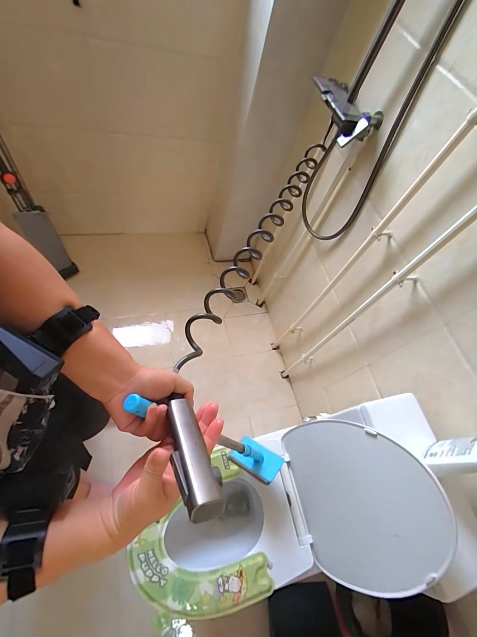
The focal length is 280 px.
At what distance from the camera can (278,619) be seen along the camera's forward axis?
3.433ft

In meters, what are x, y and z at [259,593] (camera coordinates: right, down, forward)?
(0.052, 0.700, 0.721)

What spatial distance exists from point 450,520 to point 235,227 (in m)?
1.52

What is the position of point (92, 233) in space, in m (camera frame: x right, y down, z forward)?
(-0.826, -0.483, 1.603)

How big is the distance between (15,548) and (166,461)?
0.490 ft

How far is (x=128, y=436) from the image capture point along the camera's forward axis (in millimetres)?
1158

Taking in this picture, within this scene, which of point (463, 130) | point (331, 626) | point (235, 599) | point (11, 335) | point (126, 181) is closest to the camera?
point (11, 335)

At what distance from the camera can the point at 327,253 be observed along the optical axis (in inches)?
40.71

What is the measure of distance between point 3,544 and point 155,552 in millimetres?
601

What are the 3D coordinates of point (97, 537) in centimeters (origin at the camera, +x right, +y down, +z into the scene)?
(-14.5, 22.5, 29.1)

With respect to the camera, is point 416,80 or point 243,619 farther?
point 243,619

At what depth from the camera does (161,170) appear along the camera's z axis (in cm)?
154.6

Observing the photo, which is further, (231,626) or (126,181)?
(126,181)

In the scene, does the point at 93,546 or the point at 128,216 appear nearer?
the point at 93,546

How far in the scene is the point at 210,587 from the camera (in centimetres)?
70.2

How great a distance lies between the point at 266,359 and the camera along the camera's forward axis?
4.809 feet

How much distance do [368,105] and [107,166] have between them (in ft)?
4.41

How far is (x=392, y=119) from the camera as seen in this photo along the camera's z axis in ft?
2.08

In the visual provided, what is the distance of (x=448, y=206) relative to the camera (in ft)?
1.96

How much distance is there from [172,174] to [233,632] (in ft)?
6.60

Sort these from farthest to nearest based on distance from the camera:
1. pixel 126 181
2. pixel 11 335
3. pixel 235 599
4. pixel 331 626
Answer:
pixel 126 181
pixel 331 626
pixel 235 599
pixel 11 335

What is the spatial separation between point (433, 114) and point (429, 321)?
0.45 m

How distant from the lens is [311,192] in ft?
3.13
